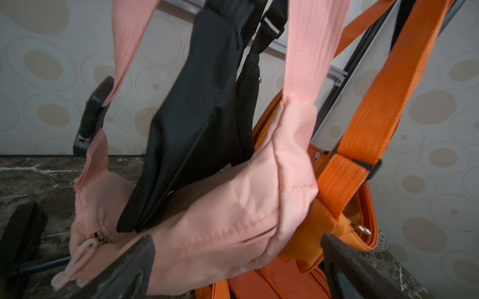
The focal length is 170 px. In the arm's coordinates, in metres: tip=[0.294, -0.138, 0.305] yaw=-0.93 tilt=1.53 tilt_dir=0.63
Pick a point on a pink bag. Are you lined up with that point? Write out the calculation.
Pink bag: pixel (220, 219)
Where the gripper would land, going straight down: (231, 254)
Offset right in the picture ≈ -0.012 m
Offset up in the picture ≈ 0.013 m
Picture right, in the arm's axes = (cos(yaw), sin(yaw)) = (cos(-0.93), sin(-0.93)) = (0.598, -0.802)
Picture up, in the arm's axes = (-sin(yaw), cos(yaw)) = (0.802, 0.598)
Move = offset right × picture right + offset up × picture up = -0.012 × (0.598, -0.802) + 0.013 × (0.802, 0.598) = (0.003, 0.017) m
New position = tip + move = (0.294, -0.138) + (0.003, 0.017) = (0.297, -0.121) m
Distance to move = √(0.003² + 0.017²) = 0.017 m
Lined up (within 0.02 m)? 0.017 < 0.02, so yes
